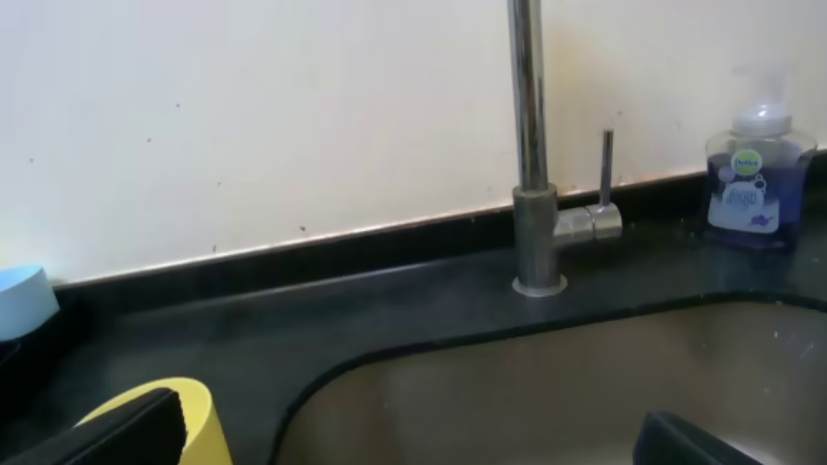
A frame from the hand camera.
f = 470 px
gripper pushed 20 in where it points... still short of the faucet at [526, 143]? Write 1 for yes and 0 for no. 0
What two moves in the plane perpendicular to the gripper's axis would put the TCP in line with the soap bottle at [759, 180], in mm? Move the gripper 294 mm right and 54 mm down.
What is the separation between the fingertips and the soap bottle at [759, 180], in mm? I'd put it at 435 mm.
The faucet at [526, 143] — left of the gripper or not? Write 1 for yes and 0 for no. 0
